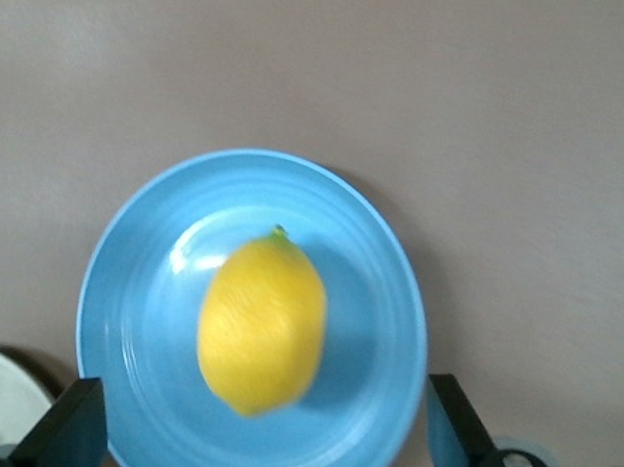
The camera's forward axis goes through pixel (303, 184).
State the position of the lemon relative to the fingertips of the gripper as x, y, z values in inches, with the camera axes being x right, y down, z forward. [-0.3, 0.4, 3.4]
